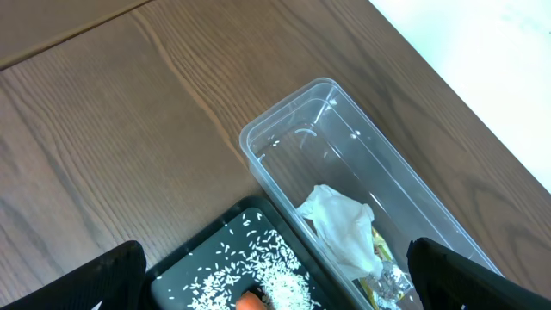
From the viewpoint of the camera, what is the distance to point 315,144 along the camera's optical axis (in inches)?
15.91

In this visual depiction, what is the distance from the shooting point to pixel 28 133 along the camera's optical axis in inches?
13.81

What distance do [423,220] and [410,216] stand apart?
0.071 feet

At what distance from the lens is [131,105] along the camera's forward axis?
1.251ft

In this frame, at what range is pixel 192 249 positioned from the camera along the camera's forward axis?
34.0 centimetres

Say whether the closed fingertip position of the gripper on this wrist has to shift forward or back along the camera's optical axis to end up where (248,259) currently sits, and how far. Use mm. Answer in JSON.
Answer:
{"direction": "forward", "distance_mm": 250}

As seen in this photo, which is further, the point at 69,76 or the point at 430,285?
the point at 69,76

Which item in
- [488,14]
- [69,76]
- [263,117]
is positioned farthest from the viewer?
[69,76]

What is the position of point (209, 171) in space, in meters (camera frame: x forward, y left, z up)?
(0.372, 0.089, -0.022)

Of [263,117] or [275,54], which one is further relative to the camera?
[275,54]

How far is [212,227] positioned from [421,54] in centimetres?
43.7

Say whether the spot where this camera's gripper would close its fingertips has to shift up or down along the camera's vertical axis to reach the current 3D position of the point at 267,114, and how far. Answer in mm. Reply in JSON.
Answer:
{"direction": "up", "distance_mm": 77}

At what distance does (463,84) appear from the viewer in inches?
17.06

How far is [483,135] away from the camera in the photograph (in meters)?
0.448

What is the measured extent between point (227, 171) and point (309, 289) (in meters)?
0.182

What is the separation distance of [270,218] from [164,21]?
338mm

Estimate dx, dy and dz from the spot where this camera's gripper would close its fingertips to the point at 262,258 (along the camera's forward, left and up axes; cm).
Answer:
(25.3, 1.7, -9.5)

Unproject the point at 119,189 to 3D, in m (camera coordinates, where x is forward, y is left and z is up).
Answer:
(0.349, 0.198, -0.043)

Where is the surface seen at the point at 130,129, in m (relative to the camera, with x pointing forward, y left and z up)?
(0.372, 0.196, 0.034)

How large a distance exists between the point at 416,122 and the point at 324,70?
0.549 feet

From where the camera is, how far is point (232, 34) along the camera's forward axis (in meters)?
0.439

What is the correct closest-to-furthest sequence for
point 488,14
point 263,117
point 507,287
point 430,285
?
point 507,287 < point 430,285 < point 263,117 < point 488,14

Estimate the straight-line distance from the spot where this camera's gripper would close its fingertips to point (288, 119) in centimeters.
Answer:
27.2

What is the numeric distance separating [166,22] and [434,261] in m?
0.470

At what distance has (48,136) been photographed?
35.3cm

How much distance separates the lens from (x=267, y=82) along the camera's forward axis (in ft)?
1.389
